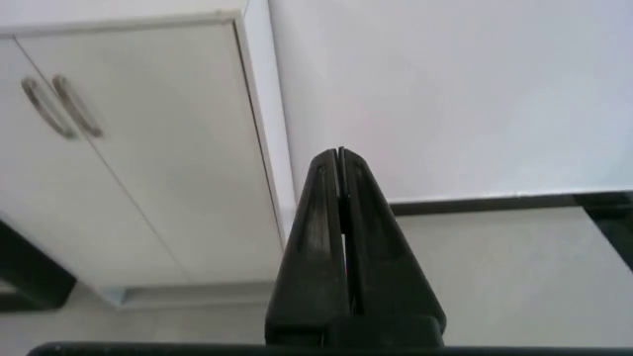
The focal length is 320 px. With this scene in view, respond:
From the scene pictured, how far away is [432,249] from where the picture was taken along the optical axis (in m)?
0.98

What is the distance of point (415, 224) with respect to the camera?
102.3 cm

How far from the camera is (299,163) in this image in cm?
96.9

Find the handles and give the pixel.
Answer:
(70, 105)

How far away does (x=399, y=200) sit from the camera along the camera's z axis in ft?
3.75
